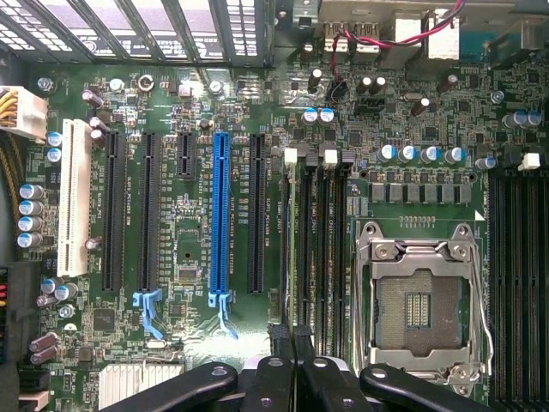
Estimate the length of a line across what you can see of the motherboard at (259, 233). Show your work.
Real span ~ 27.3 cm
Opposite edges: (20, 238), (491, 229)
Span in the image = sqrt((491 - 20)**2 + (238 - 229)**2) = 471 px
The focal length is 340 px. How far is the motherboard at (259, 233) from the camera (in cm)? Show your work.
Distance from the camera = focal length * real span / span in the image = 340 * 27.3 / 471 = 19.7 cm
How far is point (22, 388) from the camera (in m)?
0.18
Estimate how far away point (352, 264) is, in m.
0.20
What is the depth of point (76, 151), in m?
0.18
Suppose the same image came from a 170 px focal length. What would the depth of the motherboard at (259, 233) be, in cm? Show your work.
Distance from the camera = focal length * real span / span in the image = 170 * 27.3 / 471 = 9.9 cm
